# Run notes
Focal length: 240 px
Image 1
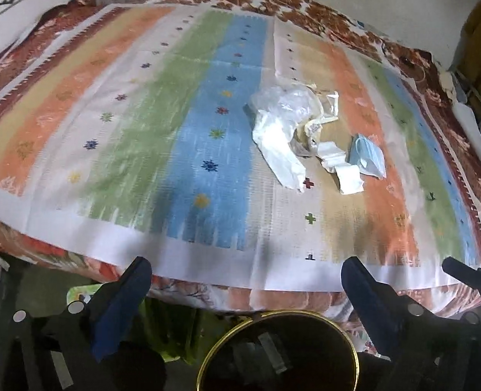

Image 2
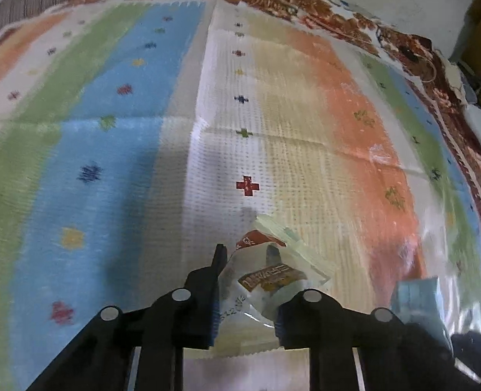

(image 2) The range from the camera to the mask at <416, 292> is 139 millimetres.
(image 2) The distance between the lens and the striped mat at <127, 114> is 212 millimetres.
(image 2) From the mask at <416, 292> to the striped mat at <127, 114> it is 313 millimetres.
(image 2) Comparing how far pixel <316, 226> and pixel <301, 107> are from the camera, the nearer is pixel <316, 226>.
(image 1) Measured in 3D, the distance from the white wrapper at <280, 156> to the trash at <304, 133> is 58 millimetres.
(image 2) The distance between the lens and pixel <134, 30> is 301 millimetres.
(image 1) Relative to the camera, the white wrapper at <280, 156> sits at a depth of 341 millimetres.
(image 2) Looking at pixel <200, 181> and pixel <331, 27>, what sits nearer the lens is pixel <200, 181>.
